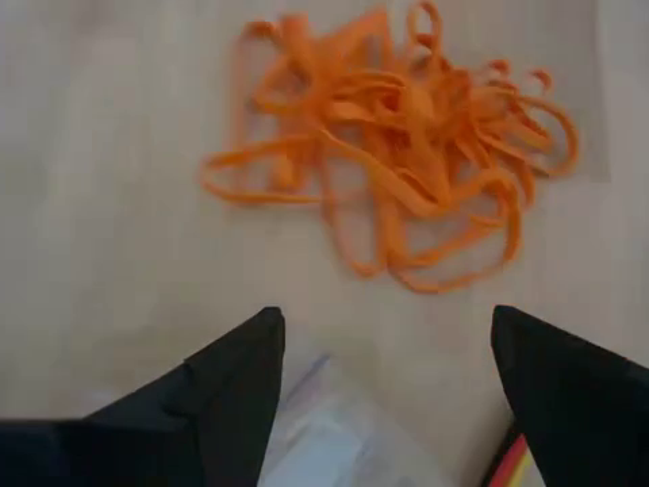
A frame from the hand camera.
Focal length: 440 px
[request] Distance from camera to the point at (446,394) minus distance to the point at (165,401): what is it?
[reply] The point at (446,394) sits 11.5 centimeters further back.
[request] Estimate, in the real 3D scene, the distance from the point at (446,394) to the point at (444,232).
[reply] About 6.8 centimeters, straight-line.
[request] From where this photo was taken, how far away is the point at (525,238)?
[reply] About 20.1 centimeters.
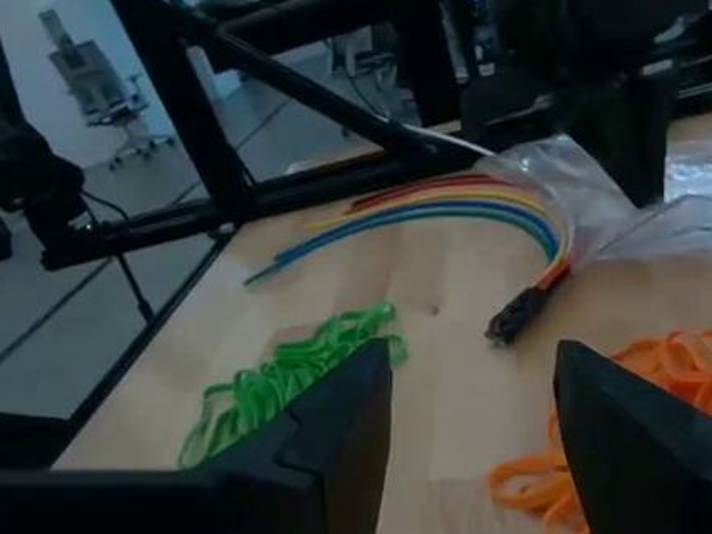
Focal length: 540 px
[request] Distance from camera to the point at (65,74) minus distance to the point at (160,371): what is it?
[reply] The point at (65,74) sits 397.1 centimeters further back.
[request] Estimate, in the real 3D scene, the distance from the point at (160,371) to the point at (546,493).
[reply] About 29.7 centimeters, straight-line.
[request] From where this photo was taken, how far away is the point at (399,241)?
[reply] About 45.6 centimeters.
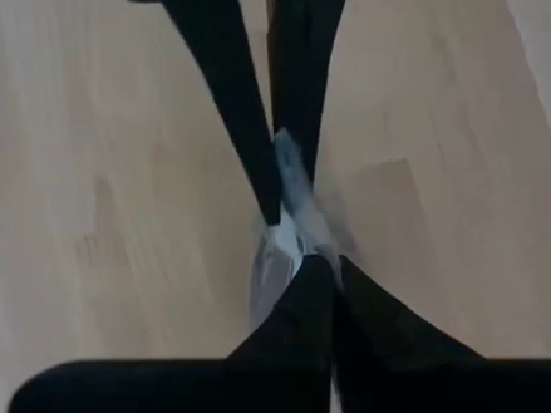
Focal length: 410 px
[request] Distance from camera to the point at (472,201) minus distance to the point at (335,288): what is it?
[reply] The point at (472,201) sits 14.1 centimeters further back.
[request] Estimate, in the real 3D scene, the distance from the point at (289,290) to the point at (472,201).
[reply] About 18.1 centimeters, straight-line.
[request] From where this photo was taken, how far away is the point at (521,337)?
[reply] About 21.8 centimeters.
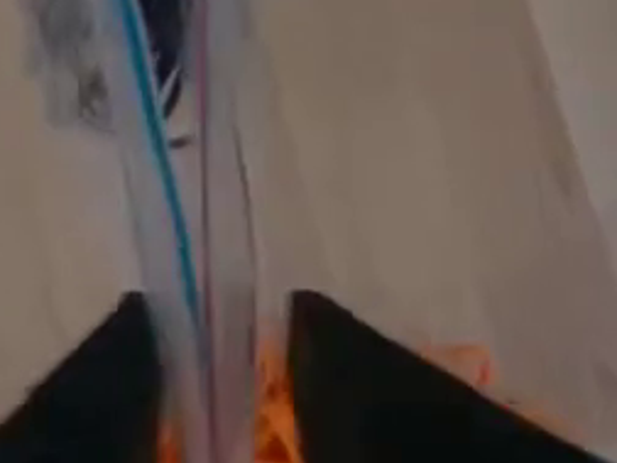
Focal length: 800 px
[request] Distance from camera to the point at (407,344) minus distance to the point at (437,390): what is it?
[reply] The point at (407,344) sits 17.6 centimeters further back.
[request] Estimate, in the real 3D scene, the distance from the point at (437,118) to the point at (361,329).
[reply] About 17.8 centimeters, straight-line.
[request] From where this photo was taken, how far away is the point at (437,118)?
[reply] About 26.3 centimeters.
